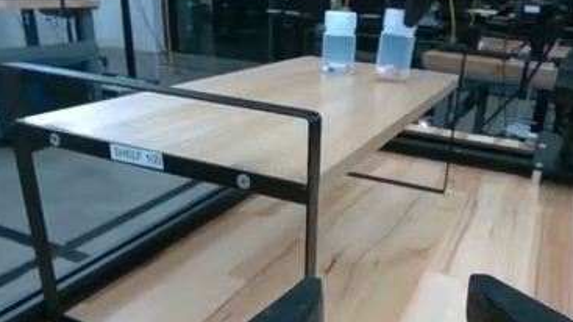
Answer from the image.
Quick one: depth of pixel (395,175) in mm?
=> approximately 680 mm
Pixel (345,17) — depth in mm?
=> approximately 532 mm
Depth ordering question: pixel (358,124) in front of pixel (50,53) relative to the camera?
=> yep
